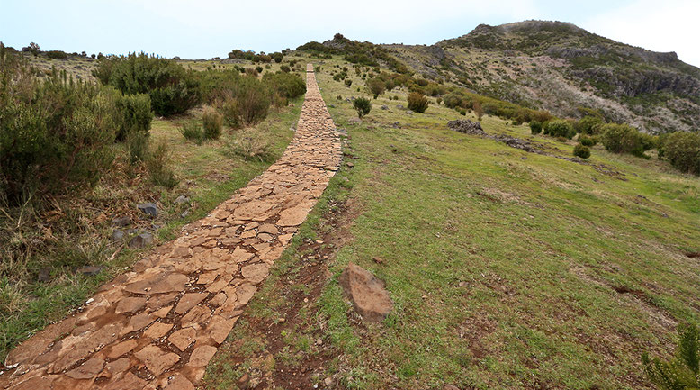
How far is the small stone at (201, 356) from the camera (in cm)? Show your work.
Opposite edges: (186, 365), (216, 348)
Real size ≈ 29.4 cm
Size in pixels = √((216 - 186)² + (365 - 348)²) = 34 px
Focal length ≈ 280 px
Depth = focal length × real size / size in pixels = 280 × 29.4 / 34 = 242.1 cm
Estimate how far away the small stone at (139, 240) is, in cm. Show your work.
Opposite edges: (128, 244), (152, 238)
Real size ≈ 33.3 cm
Size in pixels = √((152 - 128)² + (244 - 238)²) = 25 px
Depth = focal length × real size / size in pixels = 280 × 33.3 / 25 = 373.0 cm
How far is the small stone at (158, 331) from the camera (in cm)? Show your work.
Opposite edges: (143, 334), (173, 325)
Real size ≈ 29.3 cm
Size in pixels = √((173 - 143)² + (334 - 325)²) = 31 px
Depth = focal length × real size / size in pixels = 280 × 29.3 / 31 = 264.6 cm
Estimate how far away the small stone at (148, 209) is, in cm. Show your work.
Opposite edges: (137, 207), (157, 208)
Real size ≈ 31.0 cm
Size in pixels = √((157 - 137)² + (208 - 207)²) = 20 px
Depth = focal length × real size / size in pixels = 280 × 31.0 / 20 = 434.0 cm
